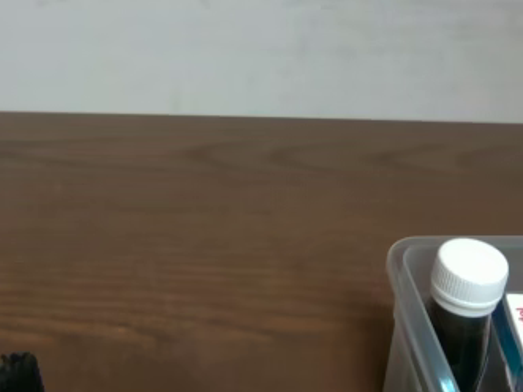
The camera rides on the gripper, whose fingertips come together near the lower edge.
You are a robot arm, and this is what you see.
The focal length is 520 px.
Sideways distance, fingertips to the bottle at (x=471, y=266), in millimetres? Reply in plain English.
Maybe 82 mm to the right.

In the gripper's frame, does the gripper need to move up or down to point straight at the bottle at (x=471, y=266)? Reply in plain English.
The gripper should go down.

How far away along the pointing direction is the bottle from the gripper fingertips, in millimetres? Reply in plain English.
About 106 mm.

